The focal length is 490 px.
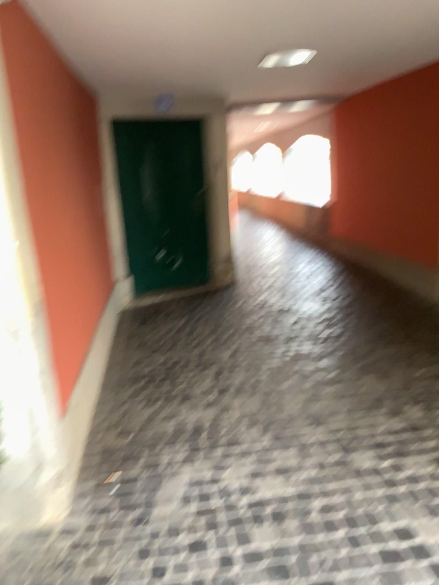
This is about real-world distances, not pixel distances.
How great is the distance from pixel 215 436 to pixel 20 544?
1051 millimetres

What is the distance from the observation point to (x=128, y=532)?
1998 mm

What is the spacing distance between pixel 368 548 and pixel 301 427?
0.87m

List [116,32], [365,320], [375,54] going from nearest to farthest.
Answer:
[116,32]
[375,54]
[365,320]

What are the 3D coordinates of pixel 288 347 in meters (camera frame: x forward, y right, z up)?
(3.79, 0.52, -0.44)

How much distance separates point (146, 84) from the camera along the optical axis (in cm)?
394

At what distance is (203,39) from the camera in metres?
2.95

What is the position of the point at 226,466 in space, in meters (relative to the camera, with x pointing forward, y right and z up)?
(2.38, 0.03, -0.85)

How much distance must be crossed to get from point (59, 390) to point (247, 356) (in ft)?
5.47

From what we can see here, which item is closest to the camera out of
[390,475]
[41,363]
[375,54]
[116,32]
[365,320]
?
[41,363]

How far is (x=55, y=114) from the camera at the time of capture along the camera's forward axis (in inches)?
109

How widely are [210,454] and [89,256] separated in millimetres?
1891

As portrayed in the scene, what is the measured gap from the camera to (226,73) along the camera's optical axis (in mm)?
3840

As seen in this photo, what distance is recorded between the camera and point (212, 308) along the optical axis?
488 cm

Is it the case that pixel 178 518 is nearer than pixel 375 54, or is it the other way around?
pixel 178 518

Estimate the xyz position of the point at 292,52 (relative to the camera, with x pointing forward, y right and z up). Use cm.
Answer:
(344, 51, 168)

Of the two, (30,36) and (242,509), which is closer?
(242,509)

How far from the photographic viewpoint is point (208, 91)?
4484 mm

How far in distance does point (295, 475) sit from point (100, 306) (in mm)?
2499

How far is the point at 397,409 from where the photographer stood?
2.79 meters

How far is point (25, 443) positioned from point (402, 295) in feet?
12.9

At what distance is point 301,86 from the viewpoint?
473 cm

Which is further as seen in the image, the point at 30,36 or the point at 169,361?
the point at 169,361
